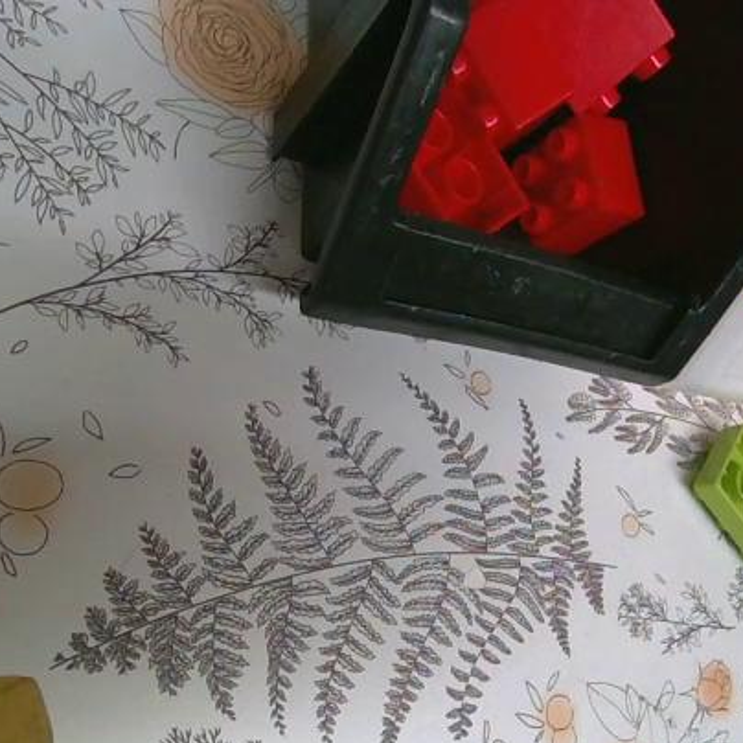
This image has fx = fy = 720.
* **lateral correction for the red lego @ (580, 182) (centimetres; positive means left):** -5
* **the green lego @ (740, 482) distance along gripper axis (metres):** 0.16
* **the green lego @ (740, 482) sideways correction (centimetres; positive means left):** -13
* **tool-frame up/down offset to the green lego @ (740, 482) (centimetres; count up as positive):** -5
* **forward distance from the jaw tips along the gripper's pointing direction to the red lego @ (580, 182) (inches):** 6
